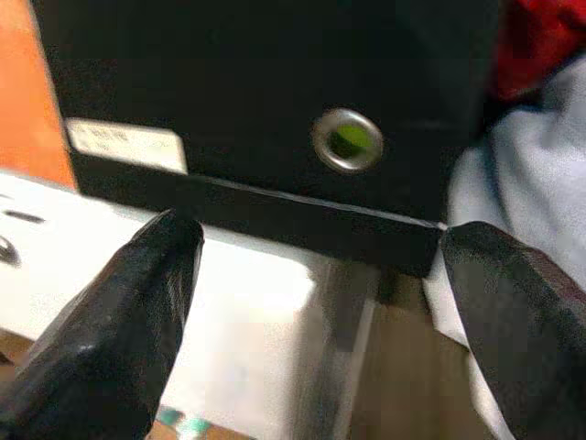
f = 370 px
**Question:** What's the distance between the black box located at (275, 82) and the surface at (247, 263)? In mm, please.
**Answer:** My estimate is 92 mm.

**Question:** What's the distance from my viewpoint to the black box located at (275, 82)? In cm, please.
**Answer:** Depth: 14.3 cm.

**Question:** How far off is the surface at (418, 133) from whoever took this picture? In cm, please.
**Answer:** I'd estimate 13.5 cm.

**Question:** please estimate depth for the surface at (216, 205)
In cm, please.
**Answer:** Looks like 18.7 cm.

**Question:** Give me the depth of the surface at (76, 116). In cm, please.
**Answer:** Maybe 18.8 cm.

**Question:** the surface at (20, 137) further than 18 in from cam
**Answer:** No

